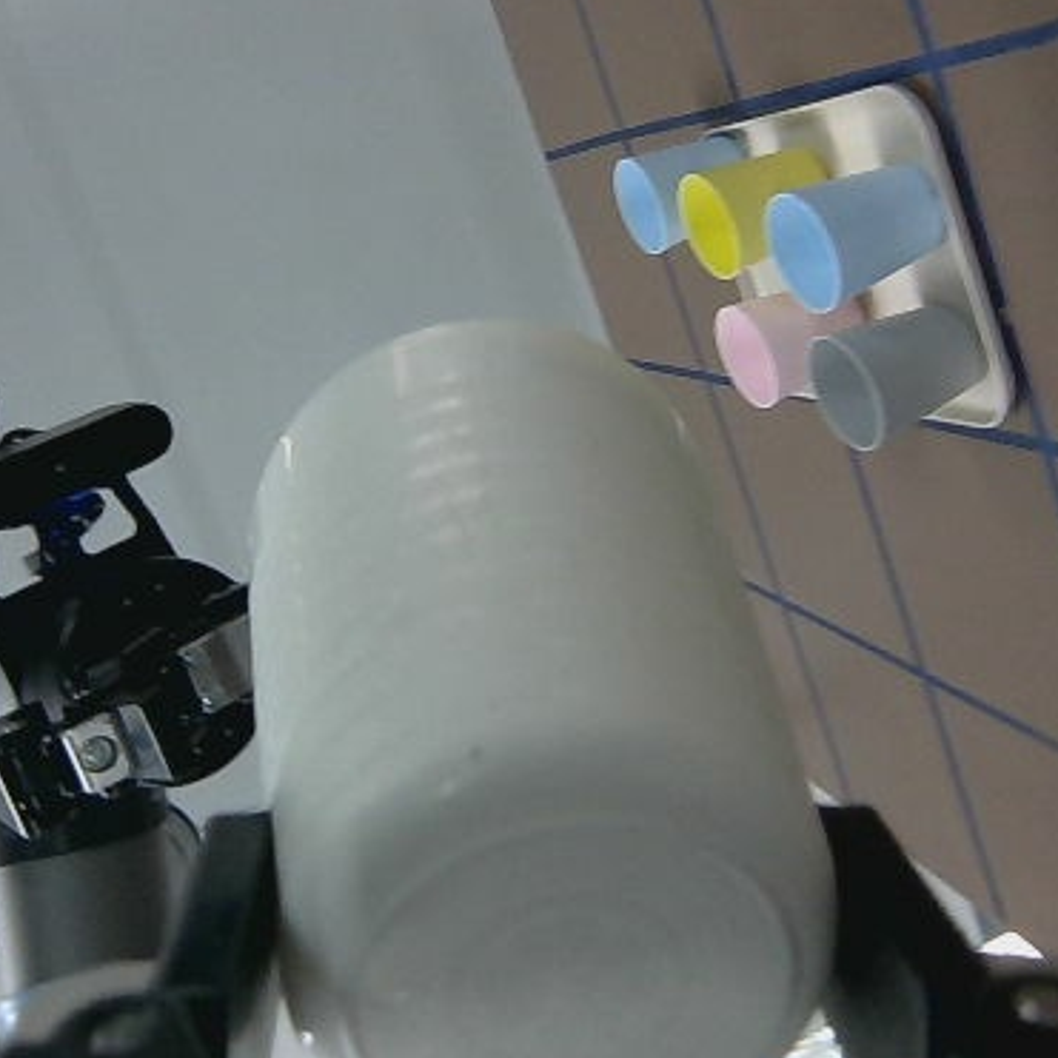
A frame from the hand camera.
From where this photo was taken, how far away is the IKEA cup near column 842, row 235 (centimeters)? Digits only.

76.4

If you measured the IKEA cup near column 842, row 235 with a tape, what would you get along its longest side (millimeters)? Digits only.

101

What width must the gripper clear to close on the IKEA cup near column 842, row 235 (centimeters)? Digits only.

6.4

